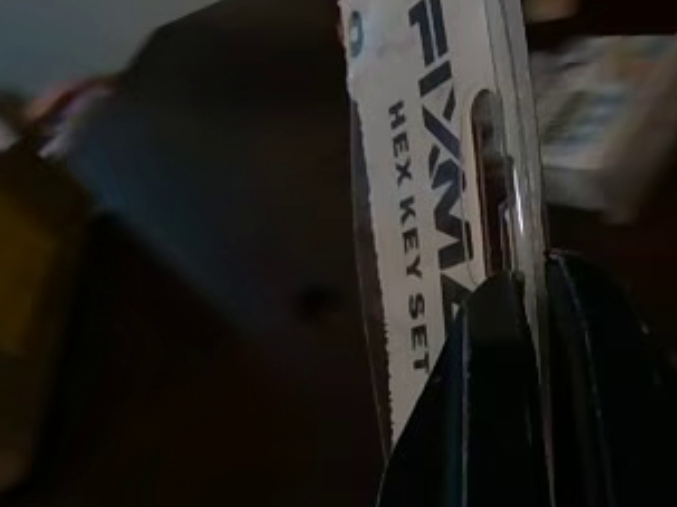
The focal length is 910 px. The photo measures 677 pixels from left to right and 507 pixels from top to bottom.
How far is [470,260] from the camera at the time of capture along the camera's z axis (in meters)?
0.126

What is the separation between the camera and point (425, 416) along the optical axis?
0.274 feet

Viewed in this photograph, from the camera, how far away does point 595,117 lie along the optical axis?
0.321 meters

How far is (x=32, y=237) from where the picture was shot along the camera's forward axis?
526mm

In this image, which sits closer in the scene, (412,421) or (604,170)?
(412,421)

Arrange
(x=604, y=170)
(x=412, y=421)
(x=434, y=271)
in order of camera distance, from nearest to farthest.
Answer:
(x=412, y=421) → (x=434, y=271) → (x=604, y=170)

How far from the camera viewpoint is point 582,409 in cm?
7.6

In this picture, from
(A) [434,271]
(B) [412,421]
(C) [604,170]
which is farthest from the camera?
(C) [604,170]

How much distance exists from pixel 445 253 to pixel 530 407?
5.6 centimetres

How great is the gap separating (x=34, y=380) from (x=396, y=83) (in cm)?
36.2

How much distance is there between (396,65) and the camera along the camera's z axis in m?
0.145

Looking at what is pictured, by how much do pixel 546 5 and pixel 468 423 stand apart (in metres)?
0.394

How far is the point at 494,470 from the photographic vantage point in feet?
0.239

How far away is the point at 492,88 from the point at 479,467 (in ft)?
0.193

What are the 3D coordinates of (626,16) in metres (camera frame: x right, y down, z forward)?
(0.131, -0.108, 0.389)

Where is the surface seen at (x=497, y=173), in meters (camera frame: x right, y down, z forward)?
(0.021, -0.011, 0.118)

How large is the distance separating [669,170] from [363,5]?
19.3cm

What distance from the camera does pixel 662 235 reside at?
0.292m

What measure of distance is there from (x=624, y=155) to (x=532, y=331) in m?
0.227

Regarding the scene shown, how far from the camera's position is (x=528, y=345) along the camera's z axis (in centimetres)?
8.6

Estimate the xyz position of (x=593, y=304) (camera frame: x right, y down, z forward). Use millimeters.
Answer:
(25, 5, 87)

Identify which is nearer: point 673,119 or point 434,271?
point 434,271

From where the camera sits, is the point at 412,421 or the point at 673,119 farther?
the point at 673,119
